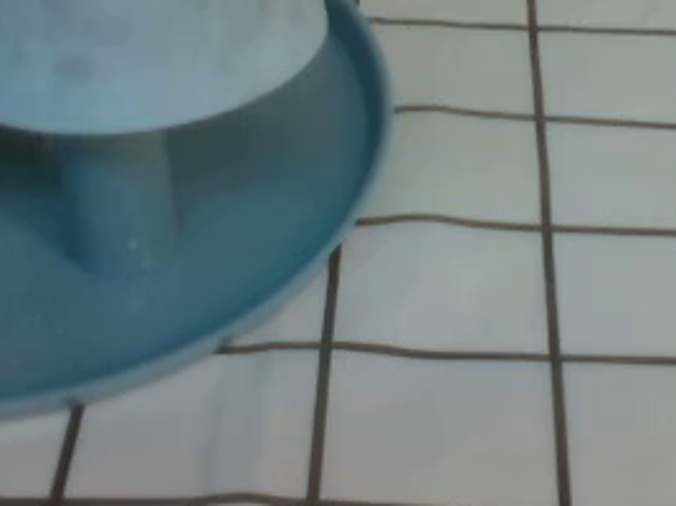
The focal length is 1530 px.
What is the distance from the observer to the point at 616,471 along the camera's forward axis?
0.301 meters

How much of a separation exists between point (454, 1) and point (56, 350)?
0.157 metres

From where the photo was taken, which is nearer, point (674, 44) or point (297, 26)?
point (297, 26)

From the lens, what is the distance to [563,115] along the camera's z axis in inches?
15.03

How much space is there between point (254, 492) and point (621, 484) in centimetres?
7.1

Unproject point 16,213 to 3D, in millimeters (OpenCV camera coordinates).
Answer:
(-72, -9, 355)

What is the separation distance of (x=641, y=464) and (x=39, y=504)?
0.116 m

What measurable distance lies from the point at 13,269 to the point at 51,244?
0.41 inches

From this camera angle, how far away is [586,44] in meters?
0.404

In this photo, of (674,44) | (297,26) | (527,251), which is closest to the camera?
(297,26)

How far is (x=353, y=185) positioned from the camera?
358mm

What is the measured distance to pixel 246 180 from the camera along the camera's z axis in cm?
35.6

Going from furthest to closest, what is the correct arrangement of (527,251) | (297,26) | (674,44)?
1. (674,44)
2. (527,251)
3. (297,26)

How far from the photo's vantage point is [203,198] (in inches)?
13.84

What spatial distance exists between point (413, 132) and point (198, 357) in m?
0.088

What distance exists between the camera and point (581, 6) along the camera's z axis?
0.416 m

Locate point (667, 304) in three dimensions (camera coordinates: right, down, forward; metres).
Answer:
(0.072, 0.012, 0.334)

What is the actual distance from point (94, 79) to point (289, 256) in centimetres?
7.7

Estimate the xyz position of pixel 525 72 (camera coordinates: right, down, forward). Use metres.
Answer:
(0.049, -0.047, 0.395)

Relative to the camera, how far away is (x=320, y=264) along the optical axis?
1.114 feet

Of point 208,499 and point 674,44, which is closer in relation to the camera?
point 208,499

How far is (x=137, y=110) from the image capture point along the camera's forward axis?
0.283m
